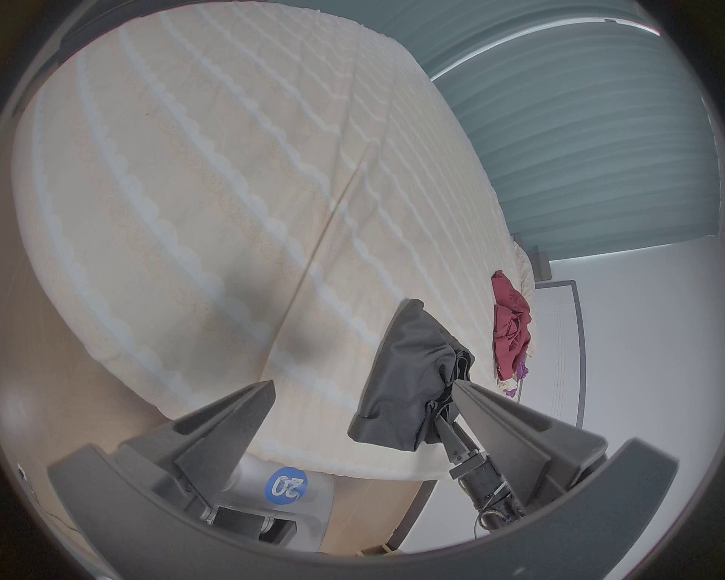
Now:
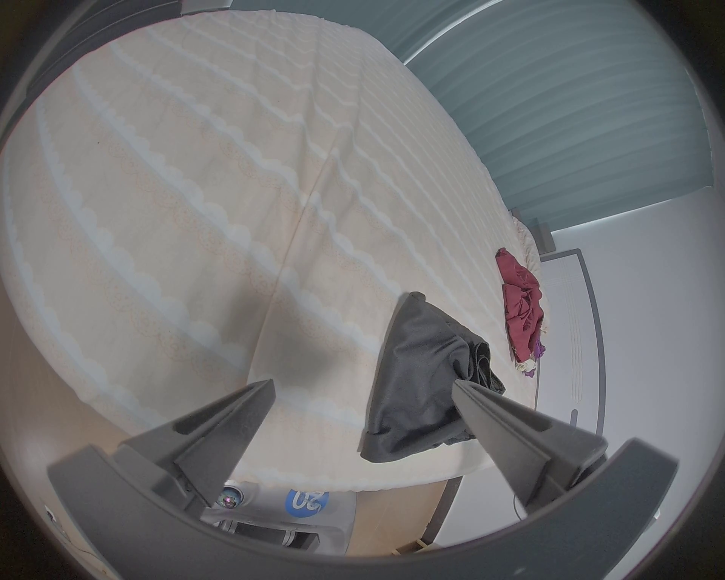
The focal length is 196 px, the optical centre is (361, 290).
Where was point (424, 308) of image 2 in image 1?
[421, 314]
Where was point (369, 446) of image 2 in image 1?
[359, 428]
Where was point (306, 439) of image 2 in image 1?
[308, 414]
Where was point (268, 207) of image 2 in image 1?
[303, 207]
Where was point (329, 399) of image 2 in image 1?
[332, 381]
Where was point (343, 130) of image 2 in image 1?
[371, 144]
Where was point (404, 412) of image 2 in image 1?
[394, 403]
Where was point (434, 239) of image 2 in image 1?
[437, 255]
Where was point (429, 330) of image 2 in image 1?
[424, 334]
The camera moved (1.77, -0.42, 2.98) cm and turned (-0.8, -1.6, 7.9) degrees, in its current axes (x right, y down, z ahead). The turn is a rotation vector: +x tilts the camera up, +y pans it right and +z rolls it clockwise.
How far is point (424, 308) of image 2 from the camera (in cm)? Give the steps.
In image 1: (421, 314)
Lens distortion: small
Corrected for the turn = (421, 314) rotated by (0.8, 1.6, -7.9) degrees = (430, 303)
Shift in x = 430 - 424 = 6 px, too small to triangulate
Depth by eye ~ 22.1 cm
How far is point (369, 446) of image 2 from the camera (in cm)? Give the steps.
In image 1: (359, 428)
Lens distortion: too large to triangulate
Depth by eye ~ 16.0 cm
